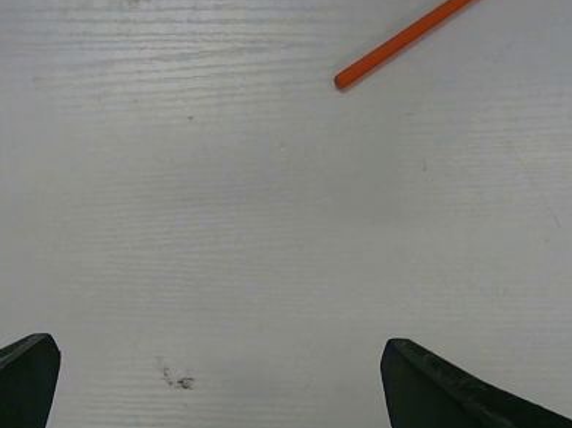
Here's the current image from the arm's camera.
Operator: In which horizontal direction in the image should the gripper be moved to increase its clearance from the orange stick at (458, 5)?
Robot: left
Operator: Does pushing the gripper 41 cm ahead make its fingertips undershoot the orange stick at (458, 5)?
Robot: No
